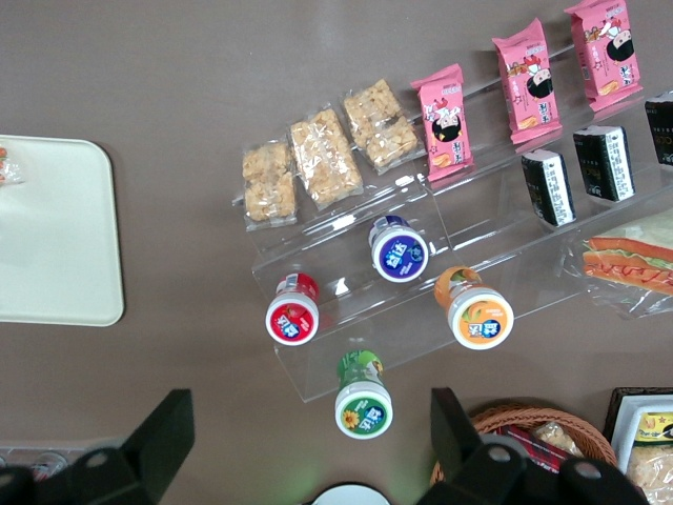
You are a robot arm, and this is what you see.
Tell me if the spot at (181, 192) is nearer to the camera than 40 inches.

yes

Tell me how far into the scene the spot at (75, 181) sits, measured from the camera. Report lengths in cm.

54.5 centimetres

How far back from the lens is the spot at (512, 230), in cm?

56.5 centimetres

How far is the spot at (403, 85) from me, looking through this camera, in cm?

51.9 centimetres

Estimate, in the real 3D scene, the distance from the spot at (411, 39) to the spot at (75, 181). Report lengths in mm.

482 millimetres

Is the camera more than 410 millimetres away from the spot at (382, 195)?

yes

